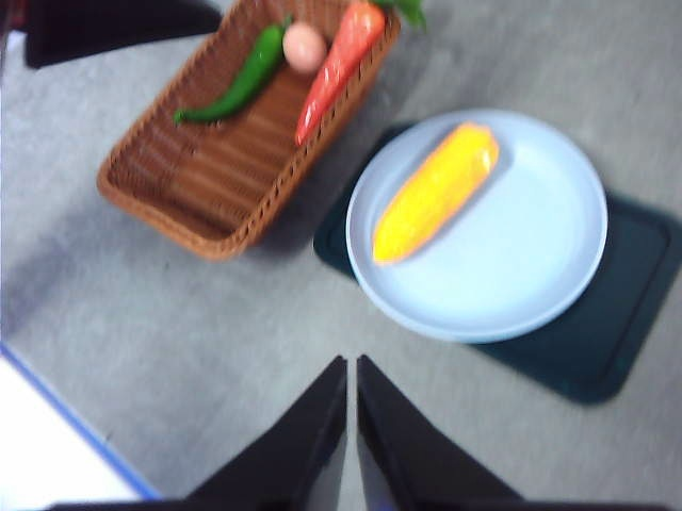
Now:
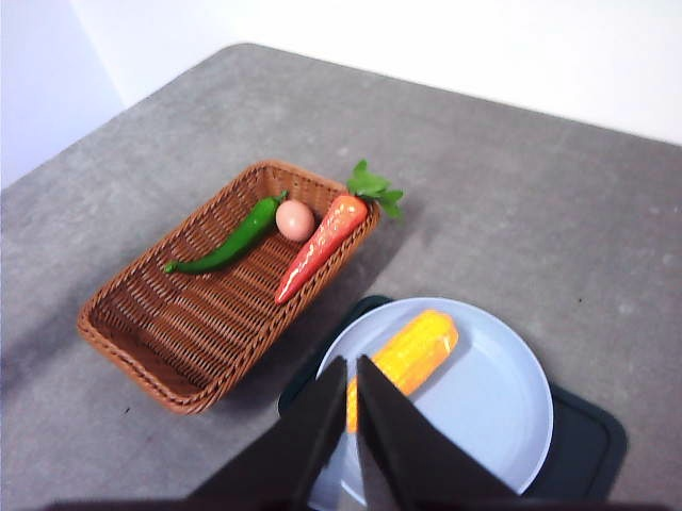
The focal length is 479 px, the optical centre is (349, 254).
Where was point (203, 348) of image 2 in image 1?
[228, 198]
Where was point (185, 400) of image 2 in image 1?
[218, 245]
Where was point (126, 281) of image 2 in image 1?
[137, 137]
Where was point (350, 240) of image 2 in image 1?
[368, 58]
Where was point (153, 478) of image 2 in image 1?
[203, 323]
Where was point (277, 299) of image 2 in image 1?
[296, 138]
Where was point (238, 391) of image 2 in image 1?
[270, 236]
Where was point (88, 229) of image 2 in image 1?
[91, 94]
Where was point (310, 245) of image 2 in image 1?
[325, 70]
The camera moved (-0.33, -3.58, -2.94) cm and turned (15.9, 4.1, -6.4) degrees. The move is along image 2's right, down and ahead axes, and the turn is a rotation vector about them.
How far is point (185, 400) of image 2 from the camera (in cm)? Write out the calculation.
In image 1: (218, 245)
Lens distortion: small
With the camera's turn undone = (218, 245) rotated by (-15.9, -4.1, 6.4) degrees = (170, 364)
Shift in y = 364 - 400 = -36 px
Pixels from centre = 364 - 254 = 110 px
Depth = (focal length * move down - pixels from centre * move ahead) / shift = (479 * (-3.58) - 110 * (-2.94)) / (-36) = (-1714.82 - (-323.4)) / (-36) = -1391.42 / (-36) = 38.7 cm
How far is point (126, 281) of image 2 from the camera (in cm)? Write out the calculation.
In image 1: (137, 137)
Lens distortion: small
With the camera's turn undone = (137, 137) rotated by (-15.9, -4.1, 6.4) degrees = (110, 246)
Shift in y = 246 - 281 = -35 px
Pixels from centre = 246 - 254 = -8 px
Depth = (focal length * move down - pixels from centre * move ahead) / shift = (479 * (-3.58) - (-8) * (-2.94)) / (-35) = (-1714.82 - 23.52) / (-35) = -1738.34 / (-35) = 49.7 cm
